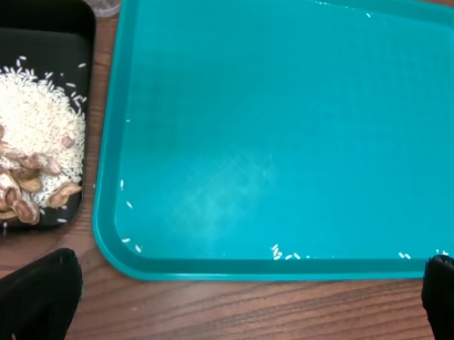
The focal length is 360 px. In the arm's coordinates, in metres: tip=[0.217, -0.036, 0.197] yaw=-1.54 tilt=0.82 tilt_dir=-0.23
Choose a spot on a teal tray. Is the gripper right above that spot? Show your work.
Teal tray: at (305, 140)
Going straight down, the gripper lands at: (184, 264)
Error right in the picture ≈ 0.107 m
Error up in the picture ≈ 0.114 m
Picture right, in the arm's axes = (cos(yaw), sin(yaw)) = (cos(-1.54), sin(-1.54)) = (0.031, -1.000)
Picture up, in the arm's axes = (-sin(yaw), cos(yaw)) = (1.000, 0.031)
Move = error right × picture right + error up × picture up = 0.107 × (0.031, -1.000) + 0.114 × (1.000, 0.031) = (0.117, -0.103) m
New position = tip + move = (0.217, -0.036) + (0.117, -0.103) = (0.334, -0.139) m
Length of the move = √(0.117² + (-0.103)²) = 0.156 m
Lined up (within 0.02 m)? 0.156 ≥ 0.02, so no
